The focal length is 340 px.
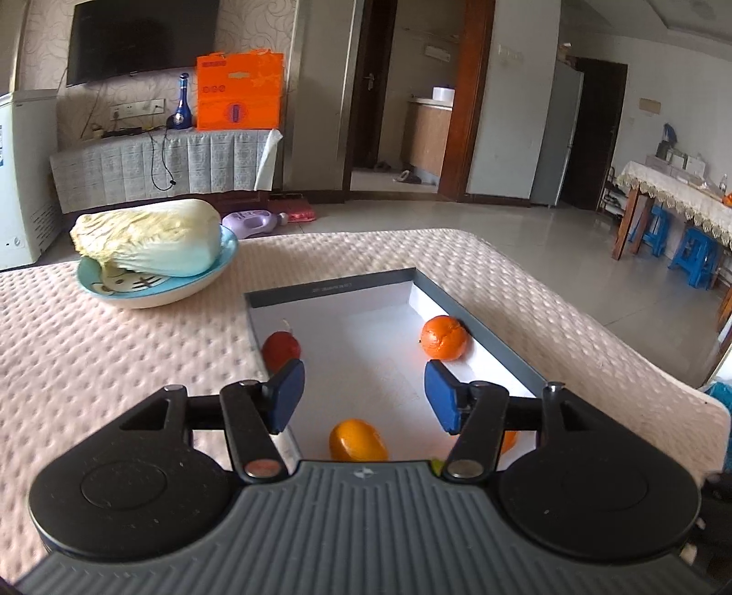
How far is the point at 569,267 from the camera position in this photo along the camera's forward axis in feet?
6.262

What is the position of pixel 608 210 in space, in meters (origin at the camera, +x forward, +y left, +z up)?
(3.255, -2.909, 0.912)

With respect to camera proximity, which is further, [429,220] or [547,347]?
[429,220]

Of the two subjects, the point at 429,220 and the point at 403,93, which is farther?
the point at 403,93

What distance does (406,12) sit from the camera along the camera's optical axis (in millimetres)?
2646

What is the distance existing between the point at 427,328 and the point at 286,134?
6.306ft

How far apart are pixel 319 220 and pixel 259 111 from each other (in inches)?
29.50

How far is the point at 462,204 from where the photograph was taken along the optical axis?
271.6 cm

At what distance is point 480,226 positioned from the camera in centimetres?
229.2

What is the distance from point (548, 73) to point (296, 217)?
99.78 inches

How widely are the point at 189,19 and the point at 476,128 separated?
84.50 inches

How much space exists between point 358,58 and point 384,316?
2034 millimetres

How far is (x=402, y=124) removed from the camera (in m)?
3.344

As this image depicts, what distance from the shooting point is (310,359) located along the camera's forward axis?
272mm

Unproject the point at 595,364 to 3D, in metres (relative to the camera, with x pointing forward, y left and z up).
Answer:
(0.300, -0.248, -0.083)

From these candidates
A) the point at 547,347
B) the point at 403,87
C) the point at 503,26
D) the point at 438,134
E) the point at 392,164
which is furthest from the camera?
the point at 392,164

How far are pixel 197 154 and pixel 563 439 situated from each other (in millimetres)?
1705

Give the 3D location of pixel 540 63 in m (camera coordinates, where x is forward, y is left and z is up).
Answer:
(2.179, -1.504, 1.919)

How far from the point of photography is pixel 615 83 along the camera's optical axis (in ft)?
9.053

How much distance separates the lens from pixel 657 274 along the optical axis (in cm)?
209.1

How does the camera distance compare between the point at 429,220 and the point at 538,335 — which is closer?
the point at 538,335

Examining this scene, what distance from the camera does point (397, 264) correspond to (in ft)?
1.475

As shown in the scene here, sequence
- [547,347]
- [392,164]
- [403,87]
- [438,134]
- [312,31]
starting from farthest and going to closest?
[392,164], [403,87], [438,134], [312,31], [547,347]
